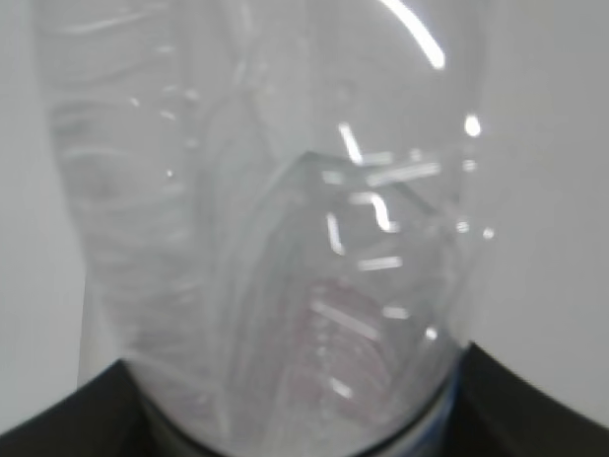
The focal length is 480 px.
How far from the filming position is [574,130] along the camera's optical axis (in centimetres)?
35.6

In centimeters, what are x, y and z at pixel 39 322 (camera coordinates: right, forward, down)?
(-23.2, 43.1, 8.2)

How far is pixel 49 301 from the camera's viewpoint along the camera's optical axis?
17.45 inches

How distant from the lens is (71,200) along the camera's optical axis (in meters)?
0.455

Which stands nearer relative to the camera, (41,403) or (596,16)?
(596,16)

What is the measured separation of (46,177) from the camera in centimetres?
43.1

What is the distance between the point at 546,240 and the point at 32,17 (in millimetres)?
446

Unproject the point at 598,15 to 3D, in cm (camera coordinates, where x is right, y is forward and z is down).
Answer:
(21.8, 35.4, -15.8)

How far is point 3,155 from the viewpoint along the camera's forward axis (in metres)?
0.377

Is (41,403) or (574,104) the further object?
(41,403)

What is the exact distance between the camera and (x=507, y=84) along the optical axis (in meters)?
0.379

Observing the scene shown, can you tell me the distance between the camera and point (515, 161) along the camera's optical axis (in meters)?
0.372

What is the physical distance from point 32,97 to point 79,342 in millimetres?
237

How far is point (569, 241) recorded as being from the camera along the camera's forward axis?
35.1 centimetres

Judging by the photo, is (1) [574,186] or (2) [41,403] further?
(2) [41,403]

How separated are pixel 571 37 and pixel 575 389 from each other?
255 millimetres

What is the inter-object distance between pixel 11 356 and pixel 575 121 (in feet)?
1.556
